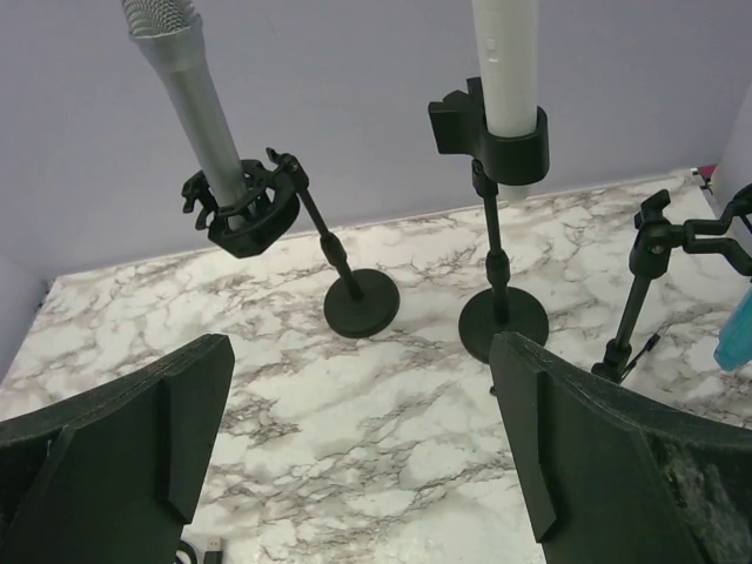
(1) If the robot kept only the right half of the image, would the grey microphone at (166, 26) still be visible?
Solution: no
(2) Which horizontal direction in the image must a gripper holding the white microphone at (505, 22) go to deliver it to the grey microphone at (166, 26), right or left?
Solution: left
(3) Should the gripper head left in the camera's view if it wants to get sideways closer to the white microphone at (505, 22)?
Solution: no
